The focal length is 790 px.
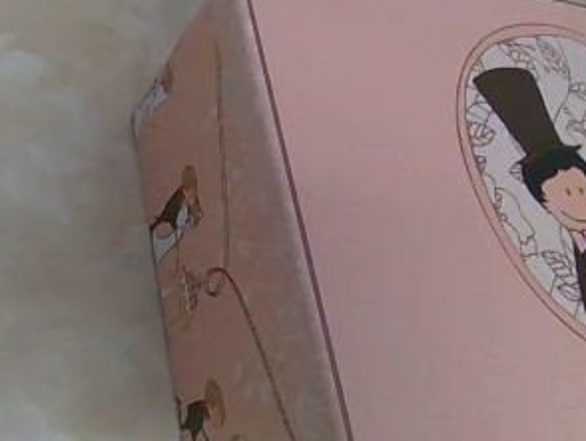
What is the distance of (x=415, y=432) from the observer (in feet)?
0.560

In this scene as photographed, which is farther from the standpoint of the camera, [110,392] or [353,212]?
[110,392]

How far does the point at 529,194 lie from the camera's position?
0.735ft

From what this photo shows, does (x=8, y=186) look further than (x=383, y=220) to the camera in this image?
Yes

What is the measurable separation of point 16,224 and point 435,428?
5.42 inches

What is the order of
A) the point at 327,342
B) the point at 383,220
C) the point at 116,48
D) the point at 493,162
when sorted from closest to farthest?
the point at 327,342 < the point at 383,220 < the point at 493,162 < the point at 116,48

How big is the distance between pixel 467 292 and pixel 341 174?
42 millimetres

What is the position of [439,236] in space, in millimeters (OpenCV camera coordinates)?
(37, 4, 200)

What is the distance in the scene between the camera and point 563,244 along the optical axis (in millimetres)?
222

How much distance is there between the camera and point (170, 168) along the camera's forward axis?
0.791ft

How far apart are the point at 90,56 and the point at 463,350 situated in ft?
0.550

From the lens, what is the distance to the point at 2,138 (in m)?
0.245

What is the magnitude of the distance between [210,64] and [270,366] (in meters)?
0.084

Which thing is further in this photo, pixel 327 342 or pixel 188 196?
pixel 188 196

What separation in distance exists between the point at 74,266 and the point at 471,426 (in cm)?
12.7

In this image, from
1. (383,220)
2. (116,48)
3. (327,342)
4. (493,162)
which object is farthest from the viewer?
(116,48)

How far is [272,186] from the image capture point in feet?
0.605

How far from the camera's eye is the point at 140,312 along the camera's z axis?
24.4 centimetres

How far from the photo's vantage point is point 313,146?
0.629 feet

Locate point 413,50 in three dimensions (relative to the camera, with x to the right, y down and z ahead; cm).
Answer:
(3.5, -4.9, 22.6)

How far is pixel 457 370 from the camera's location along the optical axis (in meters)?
0.184

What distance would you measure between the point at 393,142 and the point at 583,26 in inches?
4.54

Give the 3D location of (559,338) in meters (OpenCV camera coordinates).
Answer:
(0.068, 0.030, 0.206)
